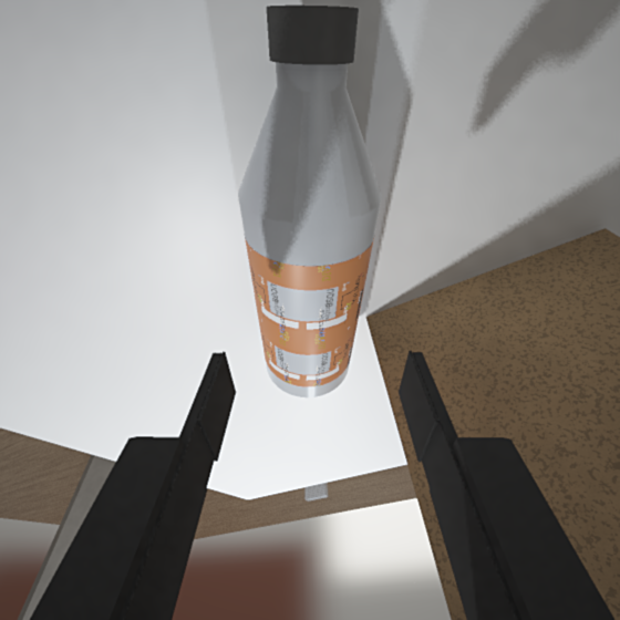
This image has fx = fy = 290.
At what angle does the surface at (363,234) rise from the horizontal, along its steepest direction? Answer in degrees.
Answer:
43°
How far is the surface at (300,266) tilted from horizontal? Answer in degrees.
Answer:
10°
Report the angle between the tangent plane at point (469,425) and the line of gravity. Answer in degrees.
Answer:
0°
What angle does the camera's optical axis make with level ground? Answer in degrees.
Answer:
45°
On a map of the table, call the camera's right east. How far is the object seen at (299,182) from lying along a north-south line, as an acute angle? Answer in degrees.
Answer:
5°
